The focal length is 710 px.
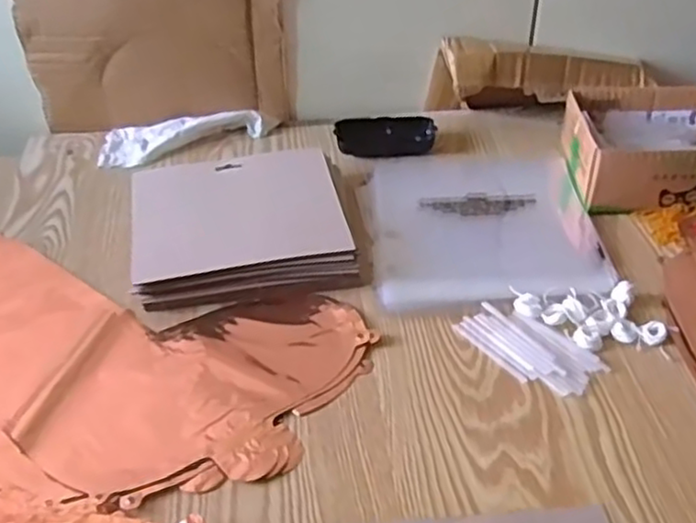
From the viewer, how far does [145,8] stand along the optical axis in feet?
2.588

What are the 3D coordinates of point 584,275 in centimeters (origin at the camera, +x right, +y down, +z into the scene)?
(21.1, 1.3, 64.1)

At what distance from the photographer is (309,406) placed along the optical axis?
1.782ft

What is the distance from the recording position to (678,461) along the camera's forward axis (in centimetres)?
49.8

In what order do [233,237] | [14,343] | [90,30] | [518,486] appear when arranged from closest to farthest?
[518,486]
[14,343]
[233,237]
[90,30]

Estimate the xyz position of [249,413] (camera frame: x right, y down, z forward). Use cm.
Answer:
(-7.5, 11.6, 53.8)

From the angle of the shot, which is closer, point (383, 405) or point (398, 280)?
point (383, 405)

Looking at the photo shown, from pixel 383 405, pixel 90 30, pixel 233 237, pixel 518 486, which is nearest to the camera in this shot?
pixel 518 486

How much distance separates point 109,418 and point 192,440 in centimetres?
7.1

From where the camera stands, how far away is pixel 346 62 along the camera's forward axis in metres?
1.084

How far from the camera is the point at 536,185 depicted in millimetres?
783

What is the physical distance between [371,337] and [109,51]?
47.8cm

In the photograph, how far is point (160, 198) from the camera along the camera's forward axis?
0.693 metres

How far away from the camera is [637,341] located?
57.9 cm

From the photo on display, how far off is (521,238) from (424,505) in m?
0.308

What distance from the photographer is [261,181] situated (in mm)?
733

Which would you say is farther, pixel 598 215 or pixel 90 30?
pixel 90 30

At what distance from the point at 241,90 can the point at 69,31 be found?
0.198 metres

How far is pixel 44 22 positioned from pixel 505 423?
642 millimetres

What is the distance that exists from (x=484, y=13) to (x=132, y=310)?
669 millimetres

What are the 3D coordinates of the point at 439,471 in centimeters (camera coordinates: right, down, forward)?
(6.4, 14.8, 49.6)

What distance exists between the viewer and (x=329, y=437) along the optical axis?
20.51 inches

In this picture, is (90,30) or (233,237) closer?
(233,237)
